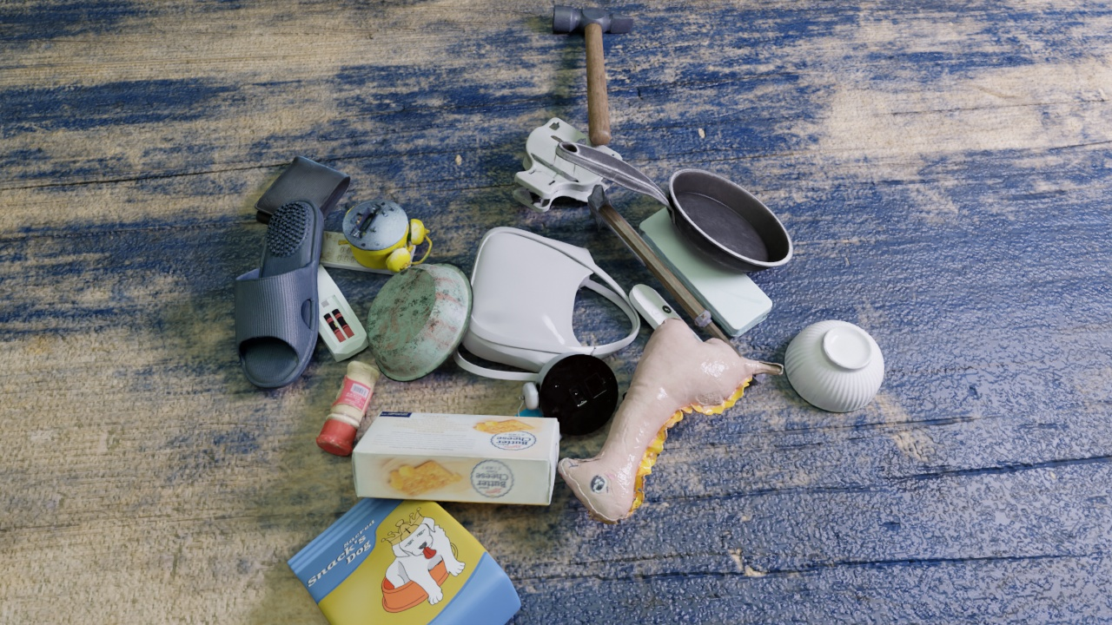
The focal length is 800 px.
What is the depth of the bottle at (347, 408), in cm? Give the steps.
Opposite edges: (363, 362), (330, 453)
True size: about 11.3 cm
Size in pixels = sqrt((363 - 330)^2 + (453 - 362)^2) = 97 px
Depth = focal length * true size / size in pixels = 800 * 11.3 / 97 = 93.2 cm
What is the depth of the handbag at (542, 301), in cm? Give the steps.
Opposite edges: (468, 323), (641, 323)
True size: about 21.5 cm
Size in pixels = 641 - 468 = 173 px
Depth = focal length * true size / size in pixels = 800 * 21.5 / 173 = 99.4 cm
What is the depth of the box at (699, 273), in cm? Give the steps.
Opposite edges: (656, 211), (756, 324)
True size: about 19.7 cm
Size in pixels = sqrt((756 - 656)^2 + (324 - 211)^2) = 151 px
Depth = focal length * true size / size in pixels = 800 * 19.7 / 151 = 104.4 cm
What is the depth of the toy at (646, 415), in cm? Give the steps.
Opposite edges: (571, 490), (730, 344)
True size: about 23.8 cm
Size in pixels = sqrt((730 - 571)^2 + (490 - 344)^2) = 216 px
Depth = focal length * true size / size in pixels = 800 * 23.8 / 216 = 88.1 cm
